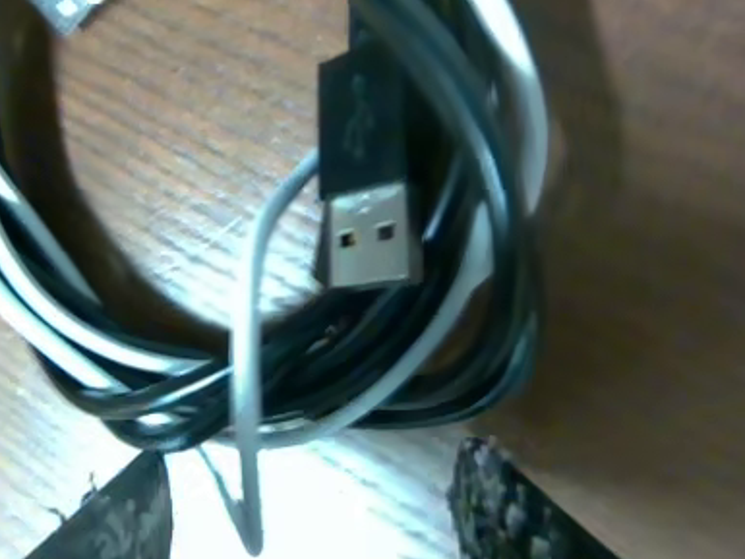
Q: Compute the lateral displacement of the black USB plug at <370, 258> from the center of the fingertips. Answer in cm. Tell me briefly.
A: Just about 1.0 centimeters right.
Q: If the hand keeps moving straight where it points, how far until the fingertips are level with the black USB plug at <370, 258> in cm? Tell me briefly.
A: Close to 1.0 centimeters.
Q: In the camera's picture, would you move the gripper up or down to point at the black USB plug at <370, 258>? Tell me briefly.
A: Up, toward the black USB plug at <370, 258>.
